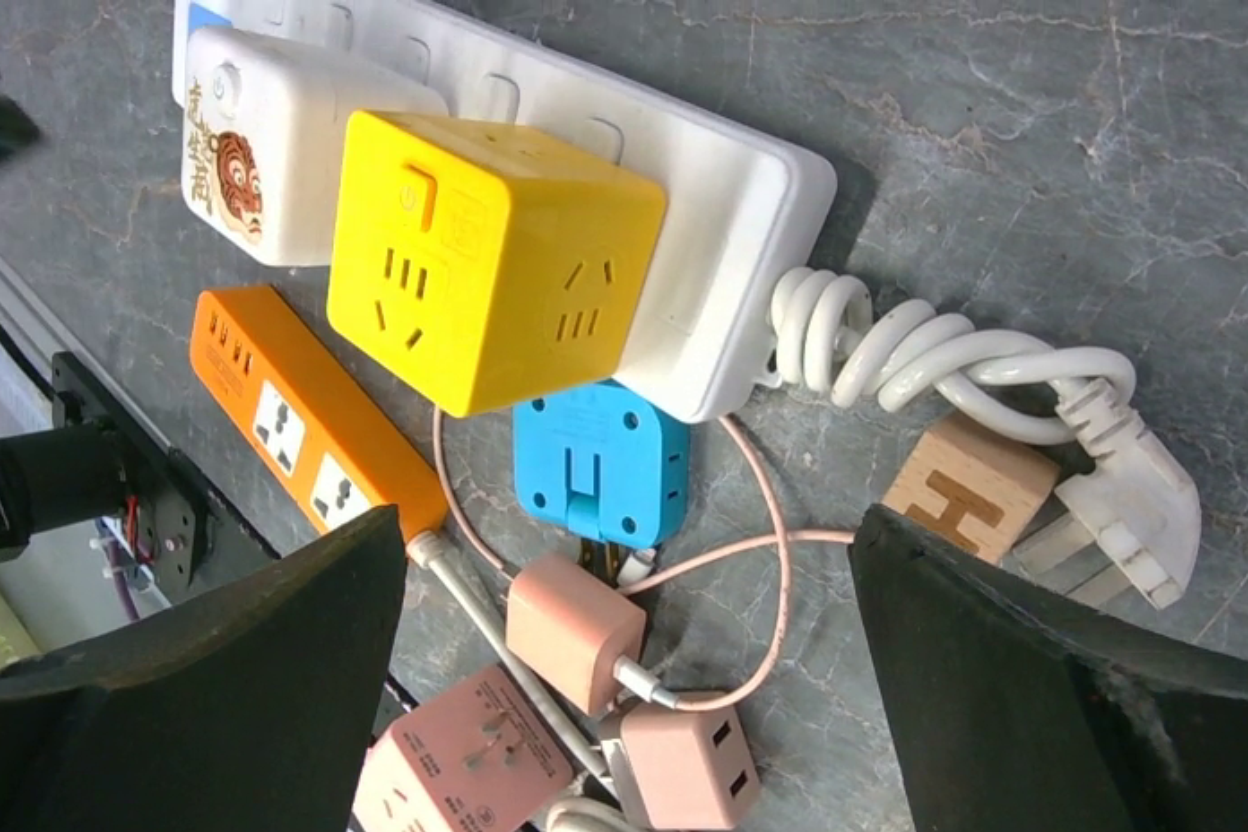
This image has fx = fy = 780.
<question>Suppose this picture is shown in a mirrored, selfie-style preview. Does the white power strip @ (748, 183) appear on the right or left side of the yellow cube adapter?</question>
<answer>left</answer>
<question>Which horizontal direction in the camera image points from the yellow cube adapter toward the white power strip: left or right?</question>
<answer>right</answer>
